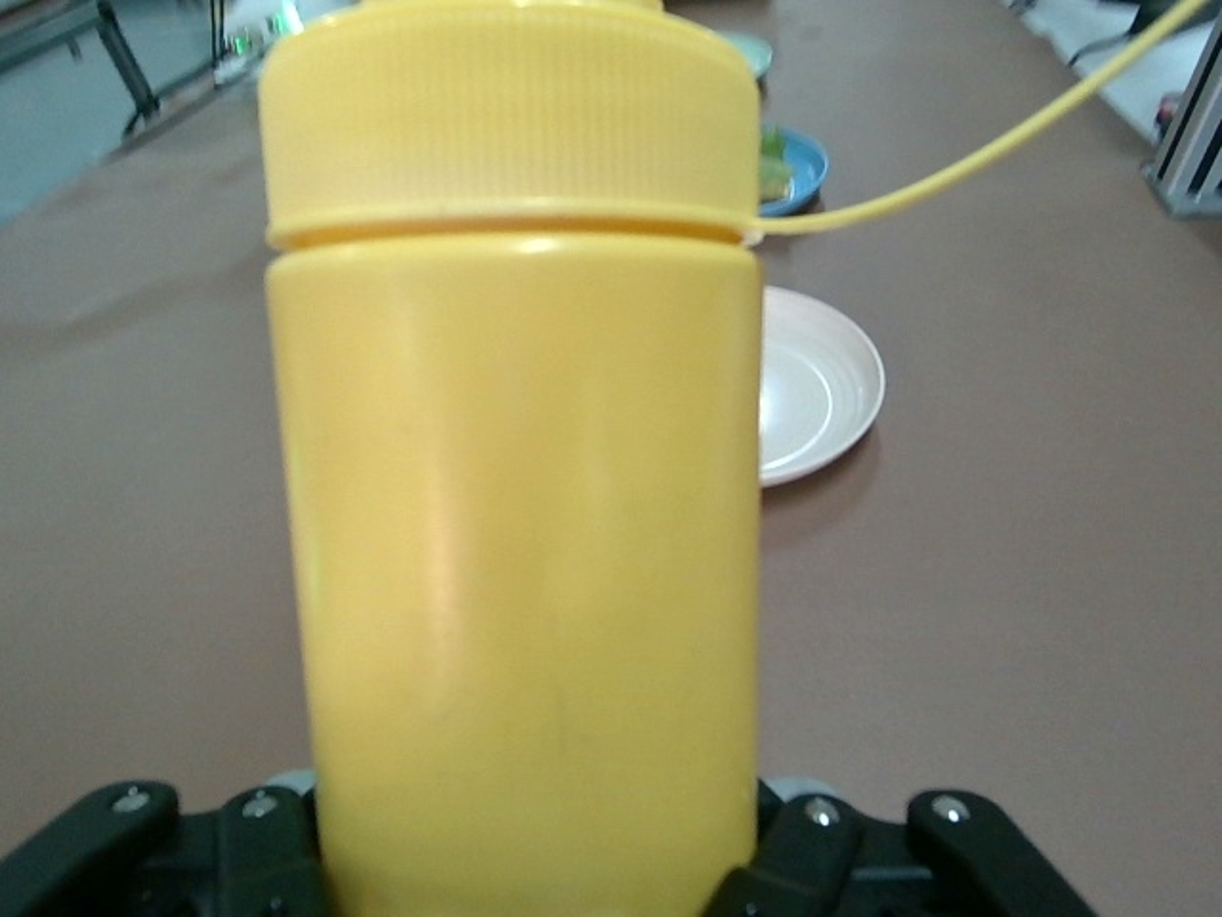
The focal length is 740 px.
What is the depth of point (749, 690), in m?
0.089
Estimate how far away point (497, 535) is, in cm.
7.1
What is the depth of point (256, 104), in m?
1.000
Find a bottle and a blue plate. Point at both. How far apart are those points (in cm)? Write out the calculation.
Bottle: pixel (516, 285), depth ≈ 6.7 cm
Blue plate: pixel (804, 153), depth ≈ 70.8 cm
Offset across the image ≈ 33.9 cm
Depth offset = 70.8 - 6.7 = 64.1 cm
Total distance = √(offset across the image² + depth offset²) = √(33.9² + 64.1²) = 72.5 cm
